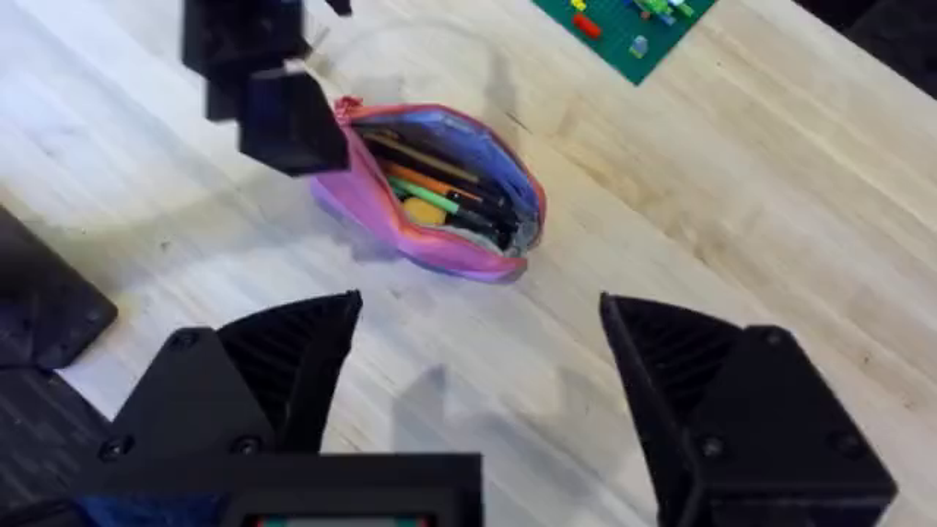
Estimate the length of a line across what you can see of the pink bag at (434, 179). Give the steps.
True size ≈ 12.5 cm
Endpoints: (409, 256), (457, 111)
Size in the image = √((457 − 409)² + (256 − 111)²) = 153 px
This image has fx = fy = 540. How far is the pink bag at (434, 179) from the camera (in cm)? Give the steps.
Distance = focal length × true size ÷ size in the image = 540 × 12.5 ÷ 153 = 44.1 cm
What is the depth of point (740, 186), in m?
0.54
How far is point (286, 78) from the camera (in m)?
0.27
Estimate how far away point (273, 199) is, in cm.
50.9
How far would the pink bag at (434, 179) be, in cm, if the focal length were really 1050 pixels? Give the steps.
Distance = focal length × true size ÷ size in the image = 1050 × 12.5 ÷ 153 = 85.8 cm
